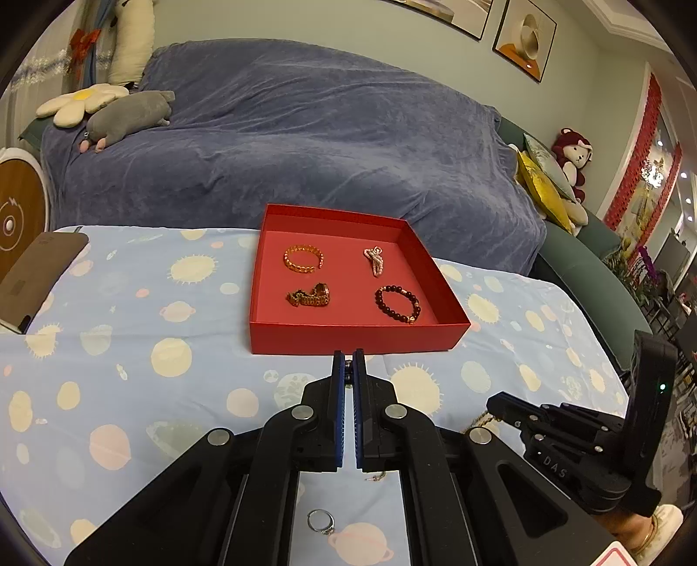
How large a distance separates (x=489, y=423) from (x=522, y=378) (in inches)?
4.11

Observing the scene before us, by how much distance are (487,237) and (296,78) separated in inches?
41.68

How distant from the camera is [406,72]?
1.082m

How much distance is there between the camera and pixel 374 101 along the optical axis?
100.8 cm

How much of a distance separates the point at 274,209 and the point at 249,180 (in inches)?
16.48

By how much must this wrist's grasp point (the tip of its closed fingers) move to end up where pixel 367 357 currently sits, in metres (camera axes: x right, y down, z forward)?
(0.019, 0.035, 0.157)

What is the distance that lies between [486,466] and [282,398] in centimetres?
20.4

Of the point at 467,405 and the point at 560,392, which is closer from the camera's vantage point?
the point at 467,405

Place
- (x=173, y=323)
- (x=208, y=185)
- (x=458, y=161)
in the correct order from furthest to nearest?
1. (x=458, y=161)
2. (x=208, y=185)
3. (x=173, y=323)

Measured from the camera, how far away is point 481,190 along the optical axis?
101.4 cm

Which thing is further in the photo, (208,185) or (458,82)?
(458,82)

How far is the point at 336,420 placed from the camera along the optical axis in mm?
80

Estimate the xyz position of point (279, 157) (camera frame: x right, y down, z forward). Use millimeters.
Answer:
(-215, -415, 736)

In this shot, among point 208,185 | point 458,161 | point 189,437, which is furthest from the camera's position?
point 458,161

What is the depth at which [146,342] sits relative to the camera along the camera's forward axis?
21.7 centimetres

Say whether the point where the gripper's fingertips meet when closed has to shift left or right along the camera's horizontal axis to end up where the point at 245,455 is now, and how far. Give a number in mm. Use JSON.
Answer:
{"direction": "left", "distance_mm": 31}

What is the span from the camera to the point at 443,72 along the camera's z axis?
113.9 centimetres

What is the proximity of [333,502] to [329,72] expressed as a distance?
139.8 cm

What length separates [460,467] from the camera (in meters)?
0.064

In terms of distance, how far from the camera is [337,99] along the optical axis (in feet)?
3.155

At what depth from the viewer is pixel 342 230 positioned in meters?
0.445

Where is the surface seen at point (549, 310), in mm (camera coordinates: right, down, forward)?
(442, 40, 479)

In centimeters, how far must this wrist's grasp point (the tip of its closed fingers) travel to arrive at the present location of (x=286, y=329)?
11.8

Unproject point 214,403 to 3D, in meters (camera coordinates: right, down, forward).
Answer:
(-0.119, 0.098, 0.203)

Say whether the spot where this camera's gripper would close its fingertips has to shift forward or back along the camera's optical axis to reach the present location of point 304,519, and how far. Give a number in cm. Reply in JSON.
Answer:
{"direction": "forward", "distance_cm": 2.0}

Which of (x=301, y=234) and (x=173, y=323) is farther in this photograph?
(x=301, y=234)

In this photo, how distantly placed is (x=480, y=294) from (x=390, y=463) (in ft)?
1.459
